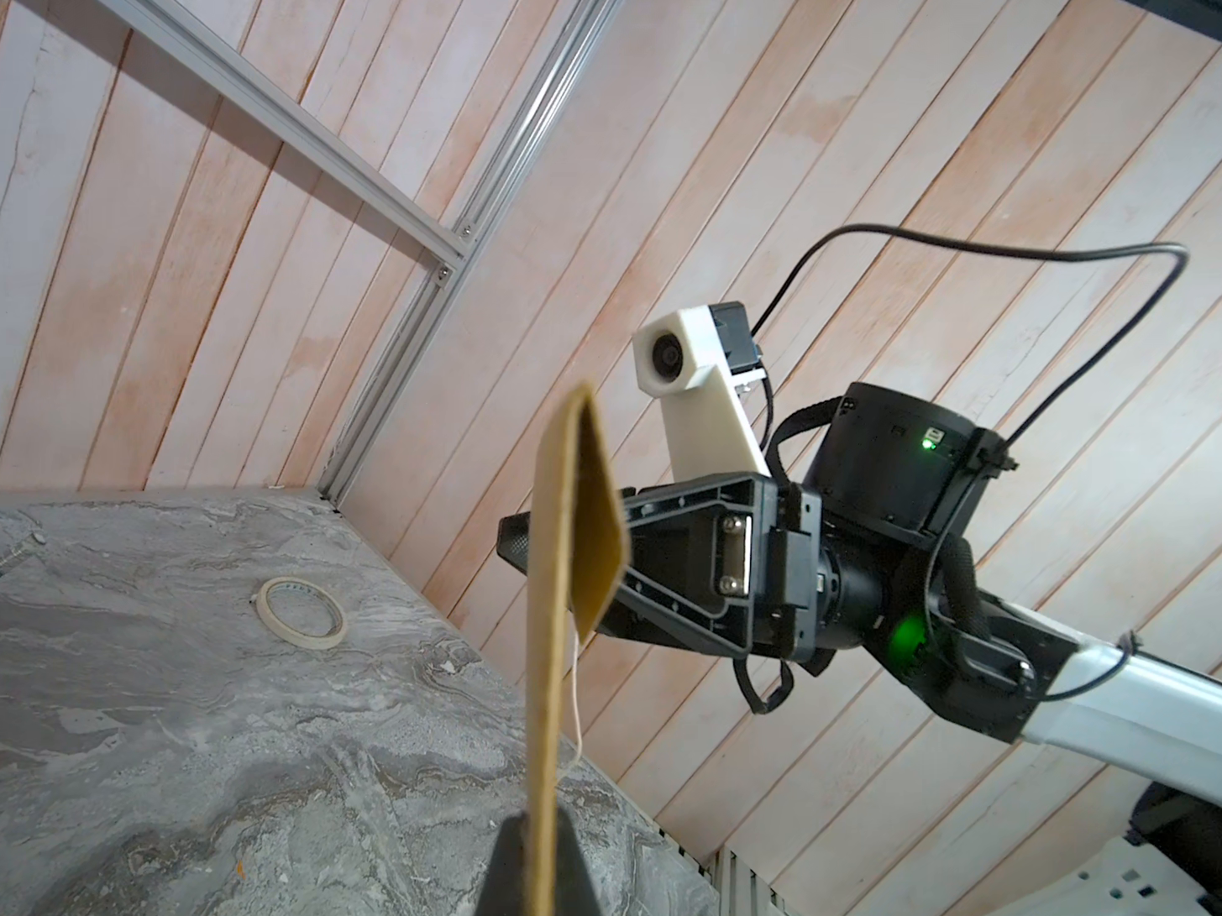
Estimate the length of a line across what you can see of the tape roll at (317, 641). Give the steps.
True span: about 9.2 cm
Edge pixels: (259, 592), (344, 634)
Span in pixels = sqrt((344 - 259)^2 + (634 - 592)^2) = 95 px
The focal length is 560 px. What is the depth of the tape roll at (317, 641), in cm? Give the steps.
Depth = focal length * true span / span in pixels = 560 * 9.2 / 95 = 54.2 cm
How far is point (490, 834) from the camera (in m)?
0.496
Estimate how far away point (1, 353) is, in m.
0.440
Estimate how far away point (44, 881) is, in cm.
29.3
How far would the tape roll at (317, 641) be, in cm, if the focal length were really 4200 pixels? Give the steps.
Depth = focal length * true span / span in pixels = 4200 * 9.2 / 95 = 406.7 cm
